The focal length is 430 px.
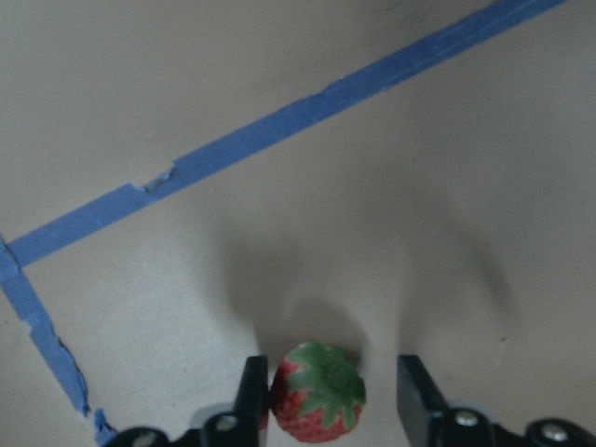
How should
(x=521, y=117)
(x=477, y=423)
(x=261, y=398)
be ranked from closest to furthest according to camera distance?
(x=477, y=423)
(x=261, y=398)
(x=521, y=117)

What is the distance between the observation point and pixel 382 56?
147 mm

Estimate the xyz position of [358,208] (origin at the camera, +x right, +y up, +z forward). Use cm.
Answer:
(2.1, 0.6, 15.5)

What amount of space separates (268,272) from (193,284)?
28 mm

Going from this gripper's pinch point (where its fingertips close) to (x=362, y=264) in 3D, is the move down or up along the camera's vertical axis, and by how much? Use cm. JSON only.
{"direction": "up", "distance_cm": 4.3}

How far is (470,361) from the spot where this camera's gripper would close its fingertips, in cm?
5.4

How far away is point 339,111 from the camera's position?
5.89 inches

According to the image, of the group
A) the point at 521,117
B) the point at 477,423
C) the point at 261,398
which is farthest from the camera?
the point at 521,117

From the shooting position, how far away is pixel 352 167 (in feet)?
0.501

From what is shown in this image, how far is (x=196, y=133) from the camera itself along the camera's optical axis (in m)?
0.148

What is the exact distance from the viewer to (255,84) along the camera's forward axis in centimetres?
14.7

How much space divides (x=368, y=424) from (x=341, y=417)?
0.115 feet

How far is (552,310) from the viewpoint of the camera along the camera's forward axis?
0.164 metres

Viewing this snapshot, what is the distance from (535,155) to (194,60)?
0.407 feet

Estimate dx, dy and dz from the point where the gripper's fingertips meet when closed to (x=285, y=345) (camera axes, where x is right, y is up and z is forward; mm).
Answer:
(-17, 13, 1)

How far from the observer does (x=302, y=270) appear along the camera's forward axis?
157 mm

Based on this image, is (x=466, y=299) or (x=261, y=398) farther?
(x=466, y=299)

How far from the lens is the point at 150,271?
0.508ft

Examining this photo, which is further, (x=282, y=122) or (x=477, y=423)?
(x=282, y=122)

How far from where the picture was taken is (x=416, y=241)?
158mm

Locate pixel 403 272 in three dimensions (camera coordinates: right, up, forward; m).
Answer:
(0.038, -0.017, 0.159)

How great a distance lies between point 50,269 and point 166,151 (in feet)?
0.195

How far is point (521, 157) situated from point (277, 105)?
0.089 m

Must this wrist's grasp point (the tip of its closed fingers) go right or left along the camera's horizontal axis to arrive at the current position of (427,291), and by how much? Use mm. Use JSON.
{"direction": "right", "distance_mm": 36}

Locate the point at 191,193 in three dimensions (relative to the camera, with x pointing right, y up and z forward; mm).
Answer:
(-38, 11, 151)

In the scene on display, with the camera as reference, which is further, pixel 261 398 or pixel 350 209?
pixel 350 209

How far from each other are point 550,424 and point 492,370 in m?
0.065
